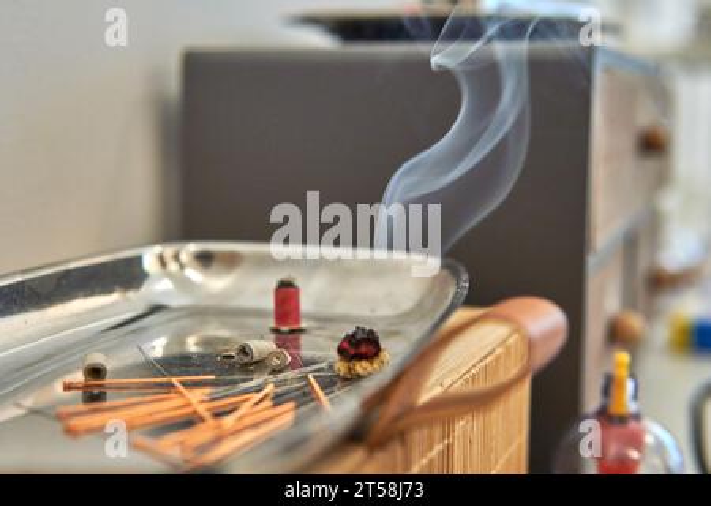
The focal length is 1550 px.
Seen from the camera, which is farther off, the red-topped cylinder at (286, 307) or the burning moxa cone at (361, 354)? the red-topped cylinder
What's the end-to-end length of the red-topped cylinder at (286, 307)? approximately 14 millimetres
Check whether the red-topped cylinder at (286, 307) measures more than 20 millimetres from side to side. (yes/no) no
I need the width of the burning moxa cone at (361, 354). approximately 13 millimetres
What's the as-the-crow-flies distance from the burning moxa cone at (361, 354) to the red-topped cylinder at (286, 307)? approximately 70 millimetres
